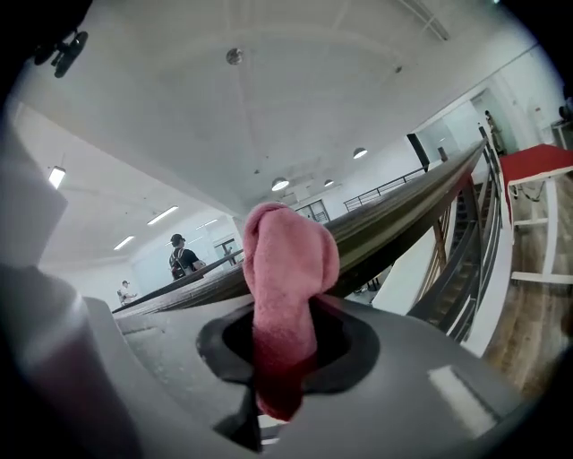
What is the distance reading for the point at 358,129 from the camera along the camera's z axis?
435.4cm

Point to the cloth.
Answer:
(287,268)

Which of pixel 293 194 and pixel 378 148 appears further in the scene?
pixel 293 194

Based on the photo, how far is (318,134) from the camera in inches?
158.09

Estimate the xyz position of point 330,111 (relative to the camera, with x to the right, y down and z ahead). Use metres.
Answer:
(1.163, -3.284, 3.140)

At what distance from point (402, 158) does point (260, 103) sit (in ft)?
15.62

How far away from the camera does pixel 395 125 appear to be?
3.07 meters

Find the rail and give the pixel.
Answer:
(394, 220)

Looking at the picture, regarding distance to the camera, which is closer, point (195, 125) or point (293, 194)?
point (195, 125)

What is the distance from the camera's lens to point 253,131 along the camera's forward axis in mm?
2942

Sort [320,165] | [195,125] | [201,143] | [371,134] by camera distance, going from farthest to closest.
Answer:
[320,165]
[371,134]
[201,143]
[195,125]

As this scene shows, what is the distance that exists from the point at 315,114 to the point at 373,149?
114.95 inches

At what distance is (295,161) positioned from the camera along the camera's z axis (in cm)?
521.1

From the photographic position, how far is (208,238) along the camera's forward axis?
164.52 inches

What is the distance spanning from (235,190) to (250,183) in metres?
0.71

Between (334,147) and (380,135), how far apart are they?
6.333ft

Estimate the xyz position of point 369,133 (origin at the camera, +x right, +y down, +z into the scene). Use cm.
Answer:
(294.8, -345.3, 406.0)

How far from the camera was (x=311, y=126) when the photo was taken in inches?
140.96

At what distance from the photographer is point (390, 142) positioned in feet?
11.93
